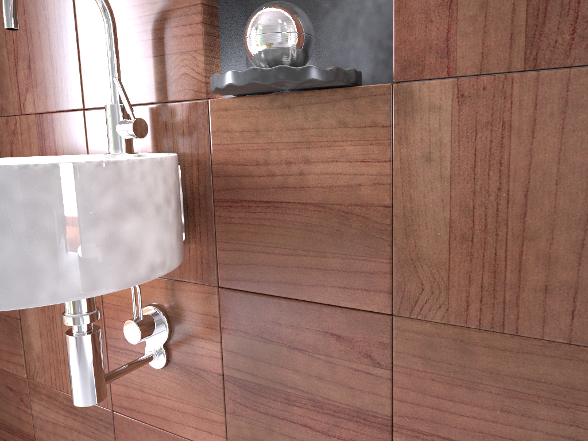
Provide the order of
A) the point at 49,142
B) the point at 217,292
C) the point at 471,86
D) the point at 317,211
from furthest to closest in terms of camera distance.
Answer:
the point at 49,142 → the point at 217,292 → the point at 317,211 → the point at 471,86

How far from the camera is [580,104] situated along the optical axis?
0.56 meters

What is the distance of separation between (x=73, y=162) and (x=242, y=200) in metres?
0.29

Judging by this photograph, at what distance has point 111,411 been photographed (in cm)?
110

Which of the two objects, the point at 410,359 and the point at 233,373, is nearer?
the point at 410,359

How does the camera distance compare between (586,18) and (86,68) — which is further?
(86,68)

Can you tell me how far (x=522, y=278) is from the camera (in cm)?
62

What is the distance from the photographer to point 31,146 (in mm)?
1104

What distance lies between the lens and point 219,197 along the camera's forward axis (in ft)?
2.78

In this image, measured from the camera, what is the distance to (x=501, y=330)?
640mm

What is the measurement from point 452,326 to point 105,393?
580mm

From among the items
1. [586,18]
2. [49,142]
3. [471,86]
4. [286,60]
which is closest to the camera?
[586,18]

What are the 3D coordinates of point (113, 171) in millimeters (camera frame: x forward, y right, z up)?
(628, -222, 60)

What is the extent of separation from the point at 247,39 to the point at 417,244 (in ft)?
1.20

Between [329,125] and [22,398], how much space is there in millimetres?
1099

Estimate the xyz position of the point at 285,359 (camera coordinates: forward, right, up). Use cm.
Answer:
(83, -1, -23)

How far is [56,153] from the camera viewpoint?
3.48ft

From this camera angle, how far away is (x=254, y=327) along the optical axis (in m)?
0.85

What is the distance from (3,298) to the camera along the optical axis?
22.8 inches

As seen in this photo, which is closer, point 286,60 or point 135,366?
point 286,60

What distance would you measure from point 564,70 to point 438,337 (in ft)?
1.18

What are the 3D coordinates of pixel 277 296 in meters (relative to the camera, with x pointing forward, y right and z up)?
(0.82, -0.03, -0.12)

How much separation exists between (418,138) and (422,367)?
0.31 m
